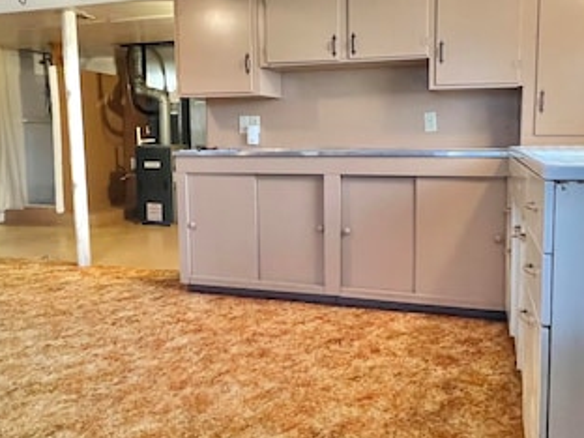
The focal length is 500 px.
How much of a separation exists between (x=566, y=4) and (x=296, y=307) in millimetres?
2242

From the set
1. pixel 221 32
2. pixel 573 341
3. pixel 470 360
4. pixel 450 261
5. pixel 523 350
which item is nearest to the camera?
pixel 573 341

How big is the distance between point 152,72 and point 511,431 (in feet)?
19.5

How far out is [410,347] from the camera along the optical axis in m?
2.35

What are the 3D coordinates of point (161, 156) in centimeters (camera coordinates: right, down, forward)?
(-144, -75, 594)

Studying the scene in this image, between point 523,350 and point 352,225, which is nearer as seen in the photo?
point 523,350

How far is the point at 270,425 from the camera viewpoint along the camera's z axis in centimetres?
179

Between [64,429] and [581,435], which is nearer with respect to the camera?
[581,435]

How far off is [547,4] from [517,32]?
0.67 feet

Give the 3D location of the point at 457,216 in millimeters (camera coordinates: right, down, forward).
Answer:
(897, -22, 2613)

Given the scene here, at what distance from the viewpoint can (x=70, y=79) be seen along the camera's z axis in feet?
12.9

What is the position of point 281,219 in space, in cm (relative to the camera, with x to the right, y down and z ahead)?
(-4, -1, 308)

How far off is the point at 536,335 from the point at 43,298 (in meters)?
3.03

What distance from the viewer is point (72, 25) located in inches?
156

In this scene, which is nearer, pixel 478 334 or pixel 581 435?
pixel 581 435

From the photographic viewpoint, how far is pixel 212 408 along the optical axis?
6.32 feet

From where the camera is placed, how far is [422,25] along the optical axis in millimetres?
2766

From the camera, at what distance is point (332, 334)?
2554 mm

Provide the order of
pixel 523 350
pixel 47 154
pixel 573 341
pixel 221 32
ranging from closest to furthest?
pixel 573 341, pixel 523 350, pixel 221 32, pixel 47 154

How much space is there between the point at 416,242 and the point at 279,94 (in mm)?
1425

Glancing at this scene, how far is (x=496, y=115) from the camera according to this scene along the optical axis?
9.62 ft

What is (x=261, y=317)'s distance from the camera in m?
2.86

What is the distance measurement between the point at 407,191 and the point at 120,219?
4.59 m
